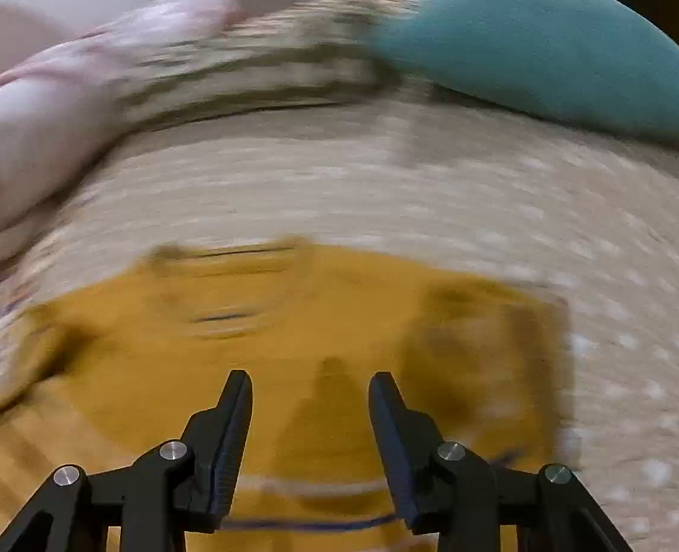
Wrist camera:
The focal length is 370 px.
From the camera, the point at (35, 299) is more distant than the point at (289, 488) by 0.150 m.
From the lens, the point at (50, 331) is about 0.244 m away.
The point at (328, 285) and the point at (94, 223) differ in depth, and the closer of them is the point at (328, 285).
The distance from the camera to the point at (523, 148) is 0.302 m.
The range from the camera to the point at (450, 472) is 0.071 m.
